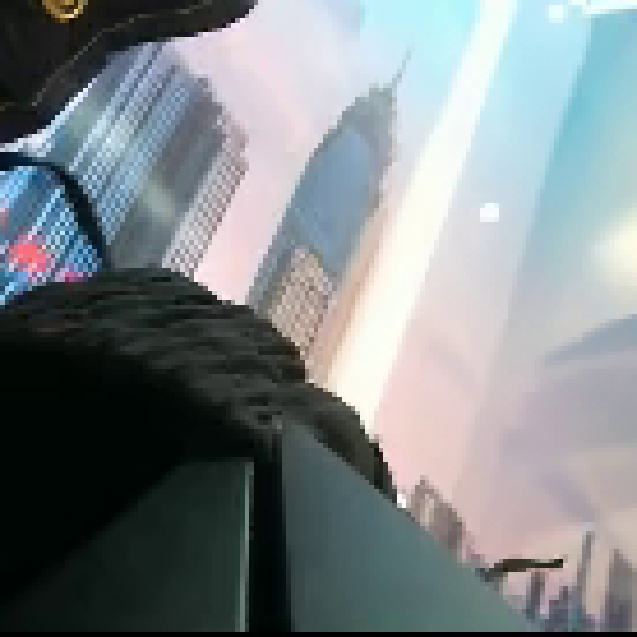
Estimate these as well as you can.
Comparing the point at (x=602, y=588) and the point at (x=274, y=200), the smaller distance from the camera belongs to the point at (x=274, y=200).
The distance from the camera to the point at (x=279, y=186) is 55.5 centimetres.
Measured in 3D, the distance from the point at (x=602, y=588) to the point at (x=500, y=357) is 17.9 centimetres.
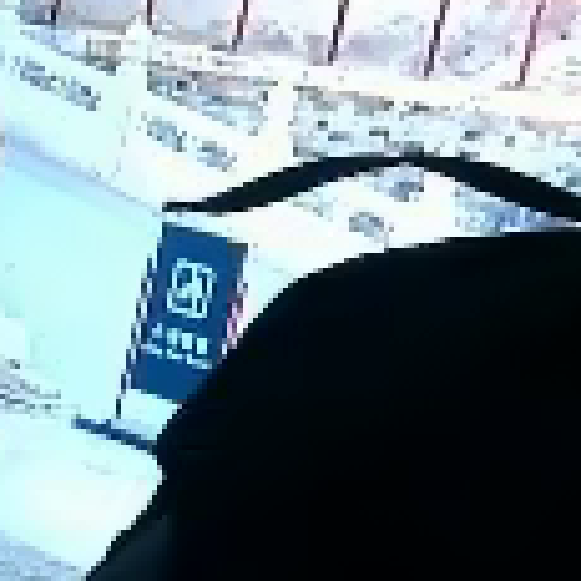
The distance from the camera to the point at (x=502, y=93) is 33.1 centimetres.
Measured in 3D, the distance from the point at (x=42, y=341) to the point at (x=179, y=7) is 11.5 centimetres.
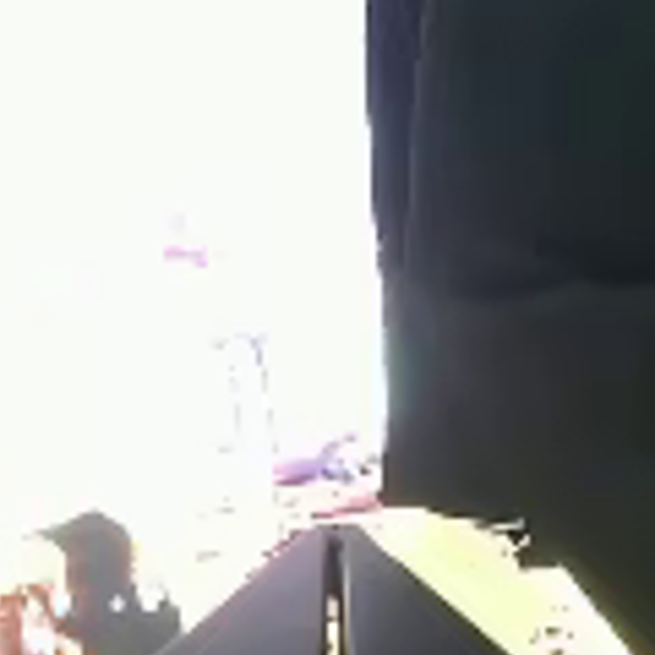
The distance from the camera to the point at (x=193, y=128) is 42.4 centimetres.
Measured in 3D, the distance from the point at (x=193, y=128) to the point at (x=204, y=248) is 3.9 centimetres.
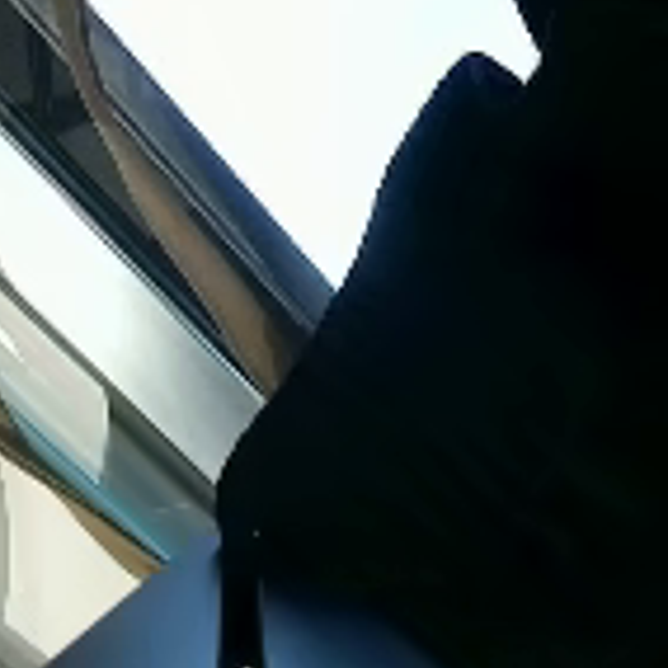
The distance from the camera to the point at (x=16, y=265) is 26.1 centimetres.
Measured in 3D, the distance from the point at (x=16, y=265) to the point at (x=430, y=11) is 11.1 centimetres.
